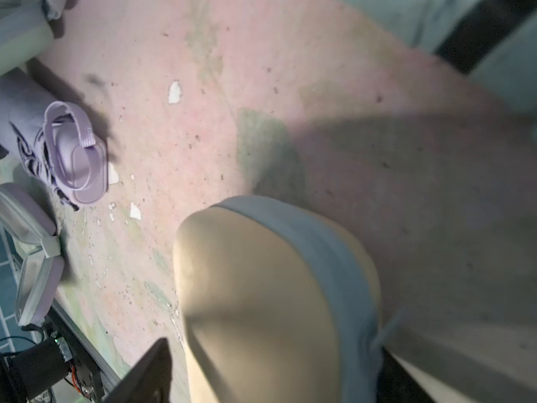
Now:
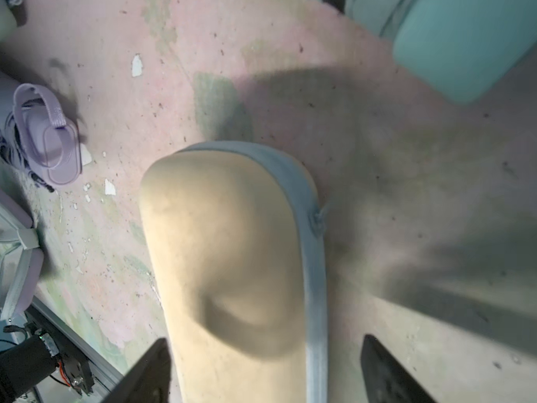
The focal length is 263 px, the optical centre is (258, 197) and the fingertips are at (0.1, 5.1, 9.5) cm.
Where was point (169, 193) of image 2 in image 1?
[196, 261]
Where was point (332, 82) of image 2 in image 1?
[418, 143]
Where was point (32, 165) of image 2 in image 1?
[58, 183]
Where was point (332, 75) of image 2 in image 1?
[419, 134]
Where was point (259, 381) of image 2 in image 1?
out of view
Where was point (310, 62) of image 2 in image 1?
[390, 116]
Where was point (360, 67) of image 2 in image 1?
[460, 130]
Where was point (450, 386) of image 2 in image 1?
out of view
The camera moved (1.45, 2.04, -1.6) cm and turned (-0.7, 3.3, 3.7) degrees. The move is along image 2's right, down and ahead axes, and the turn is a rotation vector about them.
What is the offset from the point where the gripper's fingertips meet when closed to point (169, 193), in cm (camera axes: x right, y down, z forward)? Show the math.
Match in image 1: (196, 261)
Lens distortion: small
Corrected for the turn = (196, 261) rotated by (0.7, -3.3, -3.7) degrees = (184, 263)
Disparity in y = 263 − 193 = 70 px
Pixels from centre = 263 − 197 = 66 px
Depth = (focal length × move down − pixels from centre × move ahead) ÷ disparity = (263 × 2.04 − 66 × (-1.6)) ÷ 70 = (536.52 − (-105.6)) ÷ 70 = 642.12 ÷ 70 = 9.2 cm
Right of the camera = (x − centre x) × depth ÷ focal length = (169 − 258) × 9.2 ÷ 263 = -3.1 cm
Down from the camera = (y − centre y) × depth ÷ focal length = (193 − 197) × 9.2 ÷ 263 = -0.1 cm
From the fingertips = (right, down, depth) − fingertips = (-3.1, -0.1, 9.2) − (0.1, 5.1, 9.5) = (-3.2, -5.2, -0.3) cm
Between the fingers? no
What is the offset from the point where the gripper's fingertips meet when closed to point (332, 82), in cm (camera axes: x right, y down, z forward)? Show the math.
Match in image 1: (418, 143)
Lens distortion: small
Corrected for the turn = (418, 143) rotated by (0.7, -3.3, -3.7) degrees = (395, 132)
Disparity in x = 395 − 332 = 63 px
Pixels from centre = 395 − 258 = 137 px
Depth = (focal length × move right − pixels from centre × move ahead) ÷ disparity = (263 × 1.45 − 137 × (-1.6)) ÷ 63 = (381.35 − (-219.2)) ÷ 63 = 600.55 ÷ 63 = 9.5 cm
Right of the camera ≈ 2.7 cm
Down from the camera ≈ -3.9 cm
From the fingertips = (right, down, depth) − fingertips = (2.7, -3.9, 9.5) − (0.1, 5.1, 9.5) = (2.6, -9.0, 0.0) cm
Between the fingers? no
